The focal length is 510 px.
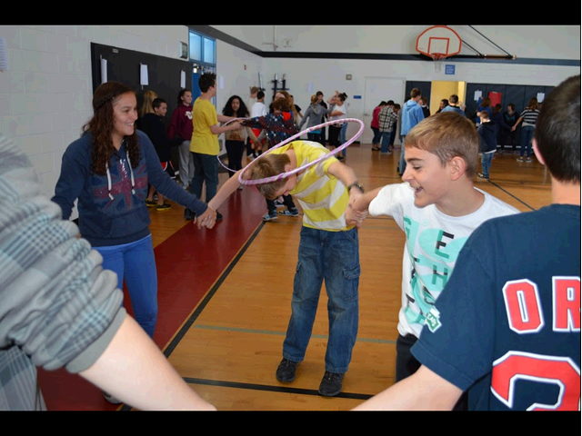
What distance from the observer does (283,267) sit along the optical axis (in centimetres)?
568

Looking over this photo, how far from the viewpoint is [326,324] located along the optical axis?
4383mm

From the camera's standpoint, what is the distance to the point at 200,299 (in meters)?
4.77

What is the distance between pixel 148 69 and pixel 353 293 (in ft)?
23.5

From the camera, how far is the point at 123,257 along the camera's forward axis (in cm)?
310

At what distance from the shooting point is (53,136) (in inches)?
248

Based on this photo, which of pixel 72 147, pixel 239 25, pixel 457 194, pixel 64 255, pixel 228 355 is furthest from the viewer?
pixel 239 25

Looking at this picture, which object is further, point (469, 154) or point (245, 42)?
point (245, 42)

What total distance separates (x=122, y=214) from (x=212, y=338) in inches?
57.5

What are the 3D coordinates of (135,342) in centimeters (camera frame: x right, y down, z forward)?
(-24, 19, 79)

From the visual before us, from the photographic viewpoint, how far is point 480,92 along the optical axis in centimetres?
1889

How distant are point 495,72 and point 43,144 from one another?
17131mm

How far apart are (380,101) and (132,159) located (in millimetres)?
17533

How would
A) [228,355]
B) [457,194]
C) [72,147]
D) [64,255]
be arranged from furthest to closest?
[228,355] > [72,147] > [457,194] > [64,255]

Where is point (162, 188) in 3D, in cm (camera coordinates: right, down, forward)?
(-86, -20, 340)

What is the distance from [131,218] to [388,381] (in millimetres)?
2039

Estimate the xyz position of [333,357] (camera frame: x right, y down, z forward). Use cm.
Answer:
(28, 92, 335)

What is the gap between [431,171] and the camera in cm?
197

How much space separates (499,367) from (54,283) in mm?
827

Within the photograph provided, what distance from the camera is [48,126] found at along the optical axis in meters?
6.18

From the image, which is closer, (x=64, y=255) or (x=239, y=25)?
(x=64, y=255)

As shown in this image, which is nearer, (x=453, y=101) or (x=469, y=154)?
(x=469, y=154)

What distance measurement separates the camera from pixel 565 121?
0.95 m
